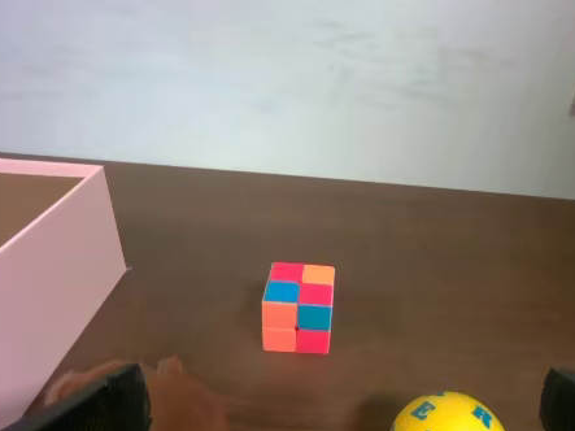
Query: Scanning the photo from top to bottom, which of the colour cube at (x=297, y=299) or the yellow letter ball would you reach last? Return JSON.
Result: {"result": "the yellow letter ball"}
Query: Were the two exactly the same model, which would appear bigger in this gripper's view, the colour cube at (x=297, y=299) or the yellow letter ball? Return JSON.
Result: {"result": "the yellow letter ball"}
Query: If the camera were focused on the yellow letter ball, would switching to the colour cube at (x=297, y=299) mean focusing nearer? Return JSON.
Result: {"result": "no"}
Query: Suppose the colour cube at (x=297, y=299) is pushed on its left side, camera view. Does it slide toward the yellow letter ball? Return JSON.
Result: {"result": "yes"}
Query: Where, left or right, would the yellow letter ball be in a left-right mirrored copy of the picture? Return JSON.
Result: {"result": "left"}
Query: Scanning the photo from top to bottom, do you reach the colour cube at (x=297, y=299) after the yellow letter ball? Return JSON.
Result: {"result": "no"}
